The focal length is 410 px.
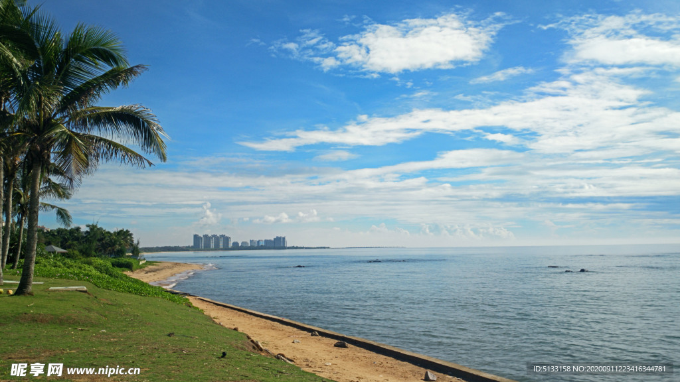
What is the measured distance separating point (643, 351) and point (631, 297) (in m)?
20.8

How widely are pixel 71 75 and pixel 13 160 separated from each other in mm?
9261

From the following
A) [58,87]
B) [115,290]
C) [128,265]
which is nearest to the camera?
[58,87]

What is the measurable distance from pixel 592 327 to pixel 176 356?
21.8 meters

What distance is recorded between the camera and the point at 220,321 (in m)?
19.3

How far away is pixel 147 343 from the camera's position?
954 centimetres

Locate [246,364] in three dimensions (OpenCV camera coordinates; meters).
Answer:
(-2.03, 3.78, 8.94)

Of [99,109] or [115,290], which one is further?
[115,290]

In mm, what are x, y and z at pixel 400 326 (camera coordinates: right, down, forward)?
(3237, 7234, 21891)

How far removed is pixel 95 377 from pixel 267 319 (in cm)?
1581

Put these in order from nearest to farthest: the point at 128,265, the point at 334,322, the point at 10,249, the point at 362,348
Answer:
the point at 362,348, the point at 334,322, the point at 10,249, the point at 128,265

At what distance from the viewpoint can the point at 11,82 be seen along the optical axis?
12773 millimetres

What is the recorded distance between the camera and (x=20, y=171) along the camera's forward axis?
27531mm

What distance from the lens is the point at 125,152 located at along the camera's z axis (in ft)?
49.6

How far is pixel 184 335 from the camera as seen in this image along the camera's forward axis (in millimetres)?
11508

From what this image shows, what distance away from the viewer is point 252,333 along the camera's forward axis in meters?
17.8

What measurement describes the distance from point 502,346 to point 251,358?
1225cm

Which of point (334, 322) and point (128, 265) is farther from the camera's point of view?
point (128, 265)

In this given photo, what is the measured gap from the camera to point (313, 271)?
77375 millimetres

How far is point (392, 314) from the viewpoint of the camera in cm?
2605

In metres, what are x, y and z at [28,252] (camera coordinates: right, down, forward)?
(-9.91, 1.95, 13.06)

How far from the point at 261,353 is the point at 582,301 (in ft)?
97.8
